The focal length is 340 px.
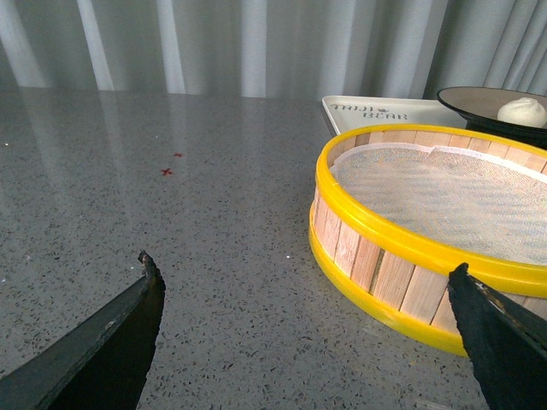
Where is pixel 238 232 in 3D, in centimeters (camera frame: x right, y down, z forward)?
(-3.0, 1.9, 28.8)

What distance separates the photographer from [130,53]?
65.1cm

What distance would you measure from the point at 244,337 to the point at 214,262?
71 millimetres

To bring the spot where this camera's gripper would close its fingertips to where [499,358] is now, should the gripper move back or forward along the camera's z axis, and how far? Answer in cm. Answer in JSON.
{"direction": "back", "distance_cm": 2.2}

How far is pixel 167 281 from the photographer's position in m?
0.237

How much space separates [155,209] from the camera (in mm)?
313

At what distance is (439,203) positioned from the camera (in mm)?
288

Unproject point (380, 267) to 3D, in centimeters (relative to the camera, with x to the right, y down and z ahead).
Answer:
(6.3, 3.3, 19.9)

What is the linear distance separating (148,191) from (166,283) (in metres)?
0.137

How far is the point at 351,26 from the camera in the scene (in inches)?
23.37

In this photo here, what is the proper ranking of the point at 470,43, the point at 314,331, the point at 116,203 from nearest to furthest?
the point at 314,331 < the point at 116,203 < the point at 470,43

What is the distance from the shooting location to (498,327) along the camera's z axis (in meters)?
0.080

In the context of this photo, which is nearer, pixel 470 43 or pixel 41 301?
pixel 41 301

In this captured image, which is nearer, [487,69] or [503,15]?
[503,15]

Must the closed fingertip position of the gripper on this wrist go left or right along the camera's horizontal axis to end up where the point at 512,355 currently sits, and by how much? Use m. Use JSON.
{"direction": "right", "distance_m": 0.045}

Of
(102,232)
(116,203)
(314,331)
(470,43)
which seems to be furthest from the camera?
(470,43)

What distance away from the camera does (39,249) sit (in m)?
0.260

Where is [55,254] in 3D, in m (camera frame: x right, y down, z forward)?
(-0.165, 0.033, 0.257)

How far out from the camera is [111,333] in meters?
0.072

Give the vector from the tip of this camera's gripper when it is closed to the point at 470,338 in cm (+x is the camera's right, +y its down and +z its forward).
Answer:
(4.3, 1.3, -1.2)

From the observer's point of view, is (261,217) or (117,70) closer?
(261,217)

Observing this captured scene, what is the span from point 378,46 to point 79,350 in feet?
2.345

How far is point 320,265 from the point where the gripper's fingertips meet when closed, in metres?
0.152

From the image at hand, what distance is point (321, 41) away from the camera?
25.03 inches

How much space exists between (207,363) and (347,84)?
0.602 m

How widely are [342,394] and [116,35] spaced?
27.34 inches

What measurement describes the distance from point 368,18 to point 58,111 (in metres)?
0.551
